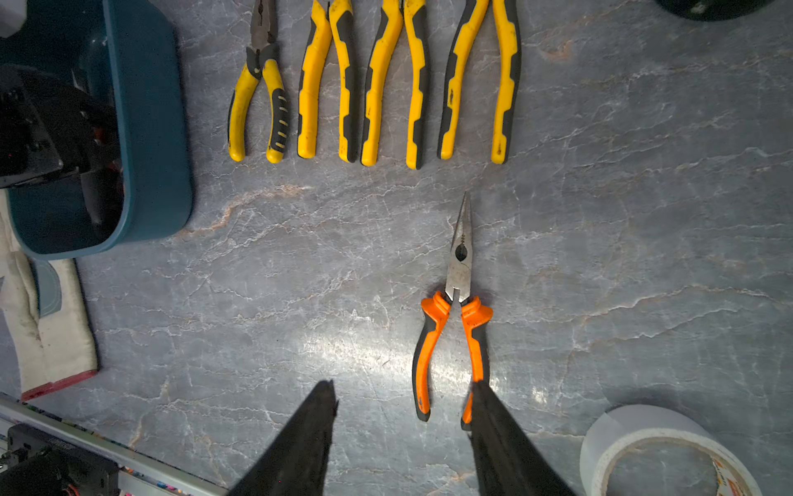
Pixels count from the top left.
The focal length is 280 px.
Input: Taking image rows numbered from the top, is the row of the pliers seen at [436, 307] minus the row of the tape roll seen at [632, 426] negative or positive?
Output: negative
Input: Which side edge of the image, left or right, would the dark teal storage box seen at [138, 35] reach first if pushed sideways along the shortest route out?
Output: left
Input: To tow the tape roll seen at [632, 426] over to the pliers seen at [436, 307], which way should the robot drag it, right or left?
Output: left
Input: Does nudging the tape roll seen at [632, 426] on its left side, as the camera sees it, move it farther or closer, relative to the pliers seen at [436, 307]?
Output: farther
